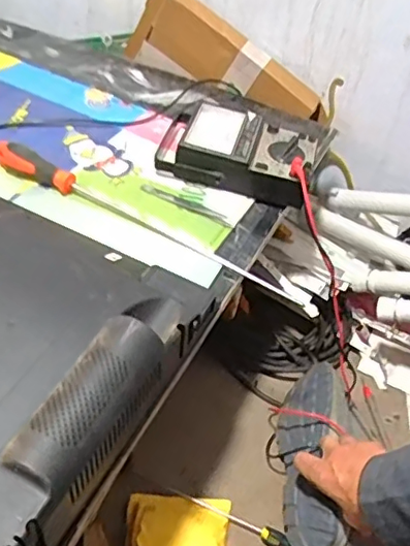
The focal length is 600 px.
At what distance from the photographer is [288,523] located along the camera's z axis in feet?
2.343

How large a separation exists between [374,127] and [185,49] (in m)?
0.304

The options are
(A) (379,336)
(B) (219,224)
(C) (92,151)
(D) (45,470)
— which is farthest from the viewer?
(A) (379,336)

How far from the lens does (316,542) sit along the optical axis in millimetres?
662

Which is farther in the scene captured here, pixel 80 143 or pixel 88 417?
pixel 80 143

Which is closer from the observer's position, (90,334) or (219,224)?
(90,334)

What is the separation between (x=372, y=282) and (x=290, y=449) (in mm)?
263

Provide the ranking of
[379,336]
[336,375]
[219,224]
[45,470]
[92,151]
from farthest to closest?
[379,336] > [336,375] > [92,151] > [219,224] > [45,470]

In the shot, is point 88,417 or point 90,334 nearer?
point 88,417

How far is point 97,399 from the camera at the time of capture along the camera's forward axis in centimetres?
42.0

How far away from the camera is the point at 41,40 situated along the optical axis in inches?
37.19

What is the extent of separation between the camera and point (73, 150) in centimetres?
74.5

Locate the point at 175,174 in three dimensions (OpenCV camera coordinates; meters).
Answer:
(-0.036, -0.117, 0.720)

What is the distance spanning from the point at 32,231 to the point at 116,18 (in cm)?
54.5

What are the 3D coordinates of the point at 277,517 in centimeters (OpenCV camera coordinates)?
(9.1, 30.8, 74.2)

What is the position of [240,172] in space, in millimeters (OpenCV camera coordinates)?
(41, -117, 703)

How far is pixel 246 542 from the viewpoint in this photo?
72.8 centimetres

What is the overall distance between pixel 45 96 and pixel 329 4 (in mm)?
408

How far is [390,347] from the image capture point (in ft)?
3.055

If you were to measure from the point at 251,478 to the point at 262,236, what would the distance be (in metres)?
0.326

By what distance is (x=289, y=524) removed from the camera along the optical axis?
71.2 cm

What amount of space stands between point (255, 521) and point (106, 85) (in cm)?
63.1

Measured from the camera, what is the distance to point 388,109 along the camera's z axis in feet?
2.901
